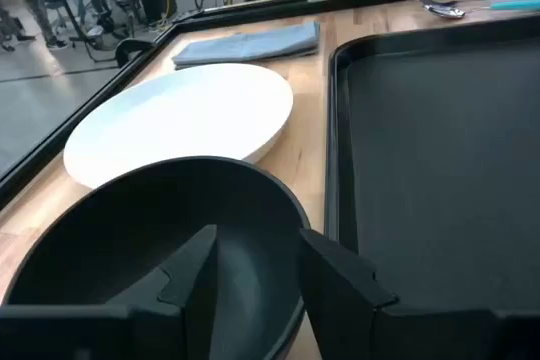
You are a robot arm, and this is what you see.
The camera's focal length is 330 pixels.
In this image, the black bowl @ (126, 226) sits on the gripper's left.
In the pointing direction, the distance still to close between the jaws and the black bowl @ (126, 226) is one hundred ten millimetres.
